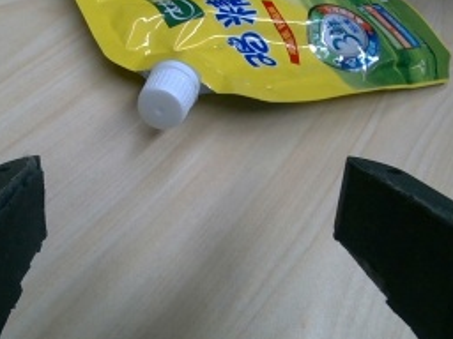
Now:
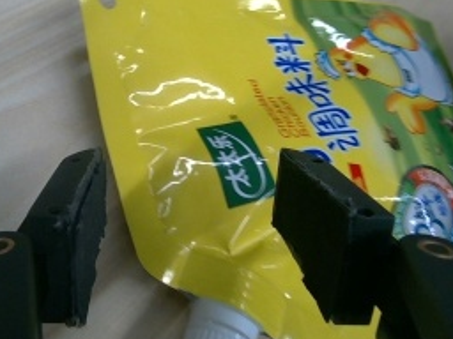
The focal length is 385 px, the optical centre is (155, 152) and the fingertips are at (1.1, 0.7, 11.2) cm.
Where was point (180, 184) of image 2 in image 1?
[134, 23]
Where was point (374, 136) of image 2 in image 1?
out of view
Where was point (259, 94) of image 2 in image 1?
out of view
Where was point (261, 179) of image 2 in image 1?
[190, 9]
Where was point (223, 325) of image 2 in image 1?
[171, 67]
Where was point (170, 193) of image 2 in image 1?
[127, 28]
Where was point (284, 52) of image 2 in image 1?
out of view
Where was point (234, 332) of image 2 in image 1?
[180, 71]
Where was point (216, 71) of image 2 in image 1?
out of view
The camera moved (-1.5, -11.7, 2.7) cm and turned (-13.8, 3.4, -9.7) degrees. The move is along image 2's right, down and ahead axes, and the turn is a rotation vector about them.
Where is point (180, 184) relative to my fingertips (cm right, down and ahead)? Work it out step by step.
Match in image 1: (134, 23)
Lens distortion: small
Corrected for the turn = (134, 23) rotated by (13.8, -3.4, 9.7) degrees = (140, -96)
Shift in y = -96 - 184 = -280 px
Pixels from centre = -96 - 152 = -248 px
Depth = (focal length * move down - pixels from centre * move ahead) / shift = (385 * (-11.7) - (-248) * 2.7) / (-280) = (-4504.5 - (-669.6)) / (-280) = -3834.9 / (-280) = 13.7 cm
Right of the camera = (x - centre x) * depth / focal length = (180 - 155) * 13.7 / 385 = 0.9 cm
Down from the camera = (y - centre y) * depth / focal length = (184 - 152) * 13.7 / 385 = 1.1 cm
Offset = (right, down, depth) - fingertips = (0.9, 1.1, 13.7) - (1.1, 0.7, 11.2) = (-0.2, 0.4, 2.5) cm
Is that point where the fingertips would close? no
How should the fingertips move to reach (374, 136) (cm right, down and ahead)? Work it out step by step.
Match in image 1: out of view, so can't triangulate
Depth ~ 15.5 cm
Right of the camera = (x - centre x) * depth / focal length = (374 - 155) * 15.5 / 385 = 8.8 cm
Down from the camera = (y - centre y) * depth / focal length = (136 - 152) * 15.5 / 385 = -0.6 cm
Offset = (right, down, depth) - fingertips = (8.8, -0.6, 15.5) - (1.1, 0.7, 11.2) = (7.7, -1.3, 4.3) cm
Is that point where the fingertips would close? no
